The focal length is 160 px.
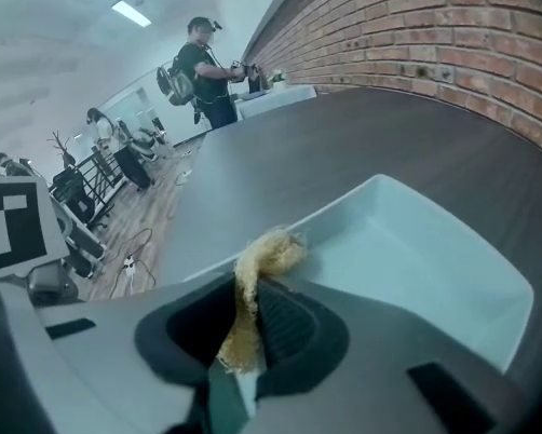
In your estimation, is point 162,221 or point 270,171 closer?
point 270,171

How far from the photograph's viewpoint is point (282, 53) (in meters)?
1.10

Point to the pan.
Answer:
(418, 246)

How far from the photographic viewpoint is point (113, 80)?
192.9 centimetres

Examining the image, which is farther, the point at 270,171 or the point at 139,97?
the point at 139,97

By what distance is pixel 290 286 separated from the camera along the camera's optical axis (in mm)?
92

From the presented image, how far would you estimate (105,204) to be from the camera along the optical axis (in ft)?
7.41

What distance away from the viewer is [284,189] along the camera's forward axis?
221mm

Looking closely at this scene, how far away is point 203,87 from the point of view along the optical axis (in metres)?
0.88

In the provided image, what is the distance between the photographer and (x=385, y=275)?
0.11 metres

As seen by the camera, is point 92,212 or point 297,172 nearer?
point 297,172

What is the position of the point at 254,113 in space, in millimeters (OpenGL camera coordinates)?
(-102, 739, -1029)

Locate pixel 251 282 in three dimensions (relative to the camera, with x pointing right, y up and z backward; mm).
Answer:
(-12, -43, -105)

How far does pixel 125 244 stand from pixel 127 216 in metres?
0.70

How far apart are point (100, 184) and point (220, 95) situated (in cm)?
363.5

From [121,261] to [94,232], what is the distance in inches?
57.58

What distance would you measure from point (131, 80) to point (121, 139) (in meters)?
1.81

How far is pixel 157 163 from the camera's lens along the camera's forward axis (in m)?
3.04
